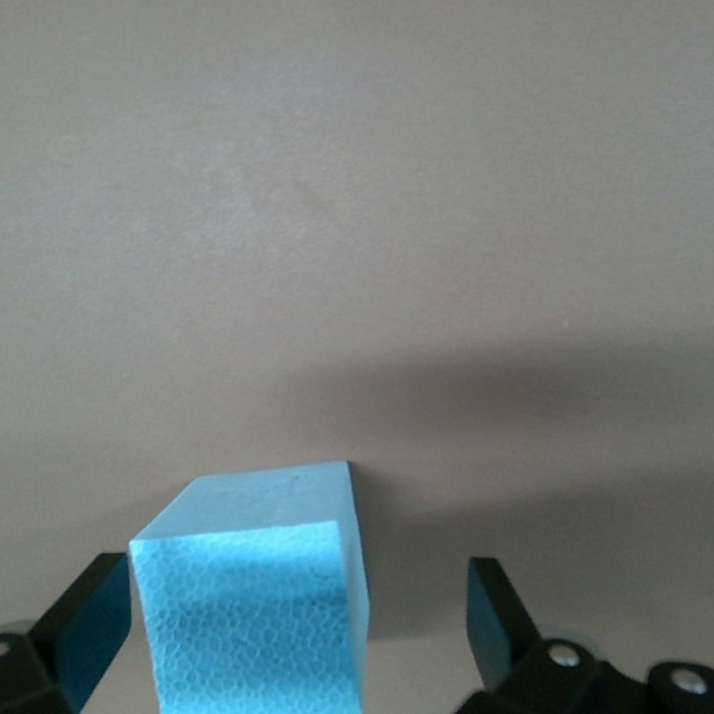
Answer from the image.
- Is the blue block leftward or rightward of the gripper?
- Left
